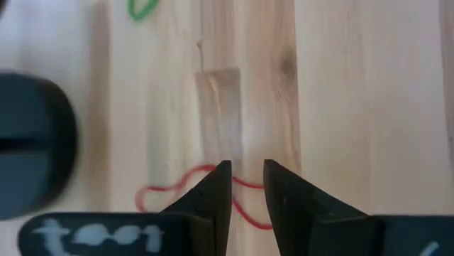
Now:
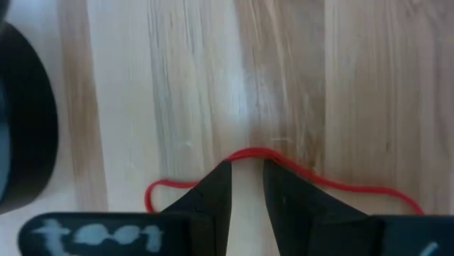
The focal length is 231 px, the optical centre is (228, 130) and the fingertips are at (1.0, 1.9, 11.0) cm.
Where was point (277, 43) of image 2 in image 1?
[217, 104]
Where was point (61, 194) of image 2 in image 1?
[72, 198]
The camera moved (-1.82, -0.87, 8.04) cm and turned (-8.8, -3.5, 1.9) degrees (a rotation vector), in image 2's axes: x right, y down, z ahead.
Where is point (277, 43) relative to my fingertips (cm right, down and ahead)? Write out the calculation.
Match in image 1: (217, 104)
Lens distortion: small
Corrected for the turn = (217, 104) rotated by (8.8, 3.5, -1.9) degrees = (230, 67)
Shift in x = 230 − 277 = -47 px
Pixels from centre = 230 − 228 = 2 px
Depth = (focal length × move right − pixels from centre × move ahead) ÷ shift = (231 × (-1.82) − 2 × 8.04) ÷ (-47) = (-420.42 − 16.08) ÷ (-47) = -436.5 ÷ (-47) = 9.3 cm
Right of the camera = (x − centre x) × depth ÷ focal length = (277 − 228) × 9.3 ÷ 231 = 2.0 cm
Down from the camera = (y − centre y) × depth ÷ focal length = (43 − 130) × 9.3 ÷ 231 = -3.5 cm
Offset = (right, down, depth) − fingertips = (2.0, -3.5, 9.3) − (1.0, 1.9, 11.0) = (1.0, -5.4, -1.7) cm
Is that point where the fingertips would close? no
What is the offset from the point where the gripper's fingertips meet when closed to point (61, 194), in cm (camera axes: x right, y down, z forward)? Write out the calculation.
Match in image 1: (72, 198)
Lens distortion: small
Corrected for the turn = (72, 198) rotated by (8.8, 3.5, -1.9) degrees = (98, 164)
Shift in x = 98 − 61 = 37 px
Pixels from centre = 98 − 228 = -130 px
Depth = (focal length × move right − pixels from centre × move ahead) ÷ shift = (231 × (-1.82) − (-130) × 8.04) ÷ 37 = (-420.42 − (-1045.2)) ÷ 37 = 624.78 ÷ 37 = 16.9 cm
Right of the camera ≈ -12.4 cm
Down from the camera ≈ 4.8 cm
Offset = (right, down, depth) − fingertips = (-12.4, 4.8, 16.9) − (1.0, 1.9, 11.0) = (-13.4, 2.9, 5.9) cm
Is that point where the fingertips would close? no
